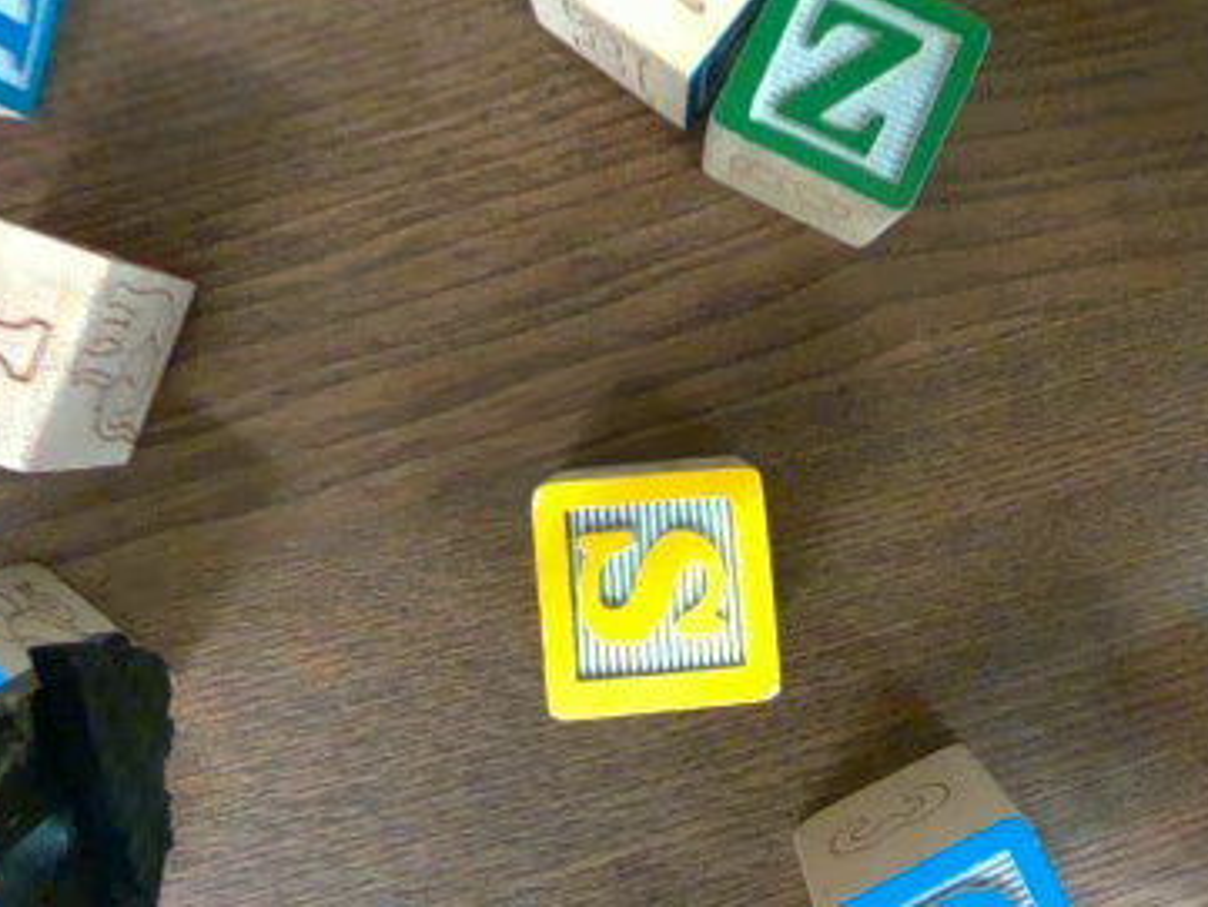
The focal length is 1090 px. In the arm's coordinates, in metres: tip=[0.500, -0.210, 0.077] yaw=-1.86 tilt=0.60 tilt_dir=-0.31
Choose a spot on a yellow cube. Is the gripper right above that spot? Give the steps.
Yellow cube: pixel (650, 533)
Going straight down, the gripper lands at: (687, 614)
Error right in the picture: about -0.005 m
Error up in the picture: about 0.010 m
Picture right, in the arm's axes = (cos(yaw), sin(yaw)) = (cos(-1.86), sin(-1.86)) = (-0.285, -0.958)
Picture up, in the arm's axes = (-sin(yaw), cos(yaw)) = (0.958, -0.285)
Move = error right * picture right + error up * picture up = -0.005 * (-0.285, -0.958) + 0.010 * (0.958, -0.285) = (0.011, 0.002) m
Target = tip + move = (0.500, -0.210) + (0.011, 0.002) = (0.511, -0.208) m
Distance to move = sqrt(0.011^2 + 0.002^2) = 0.011 m
Lined up (within 0.02 m)? 0.011 < 0.02, so yes
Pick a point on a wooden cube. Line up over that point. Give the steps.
Wooden cube: pixel (11, 333)
Going straight down, the gripper lands at: (687, 614)
Error right in the picture: about -0.092 m
Error up in the picture: about 0.036 m
Picture right, in the arm's axes = (cos(yaw), sin(yaw)) = (cos(-1.86), sin(-1.86)) = (-0.285, -0.958)
Picture up, in the arm's axes = (-sin(yaw), cos(yaw)) = (0.958, -0.285)
Move = error right * picture right + error up * picture up = -0.092 * (-0.285, -0.958) + 0.036 * (0.958, -0.285) = (0.061, 0.078) m
Target = tip + move = (0.500, -0.210) + (0.061, 0.078) = (0.561, -0.132) m
Distance to move = sqrt(0.061^2 + 0.078^2) = 0.099 m
Lined up before moving (within 0.02 m)? 0.099 >= 0.02, so no
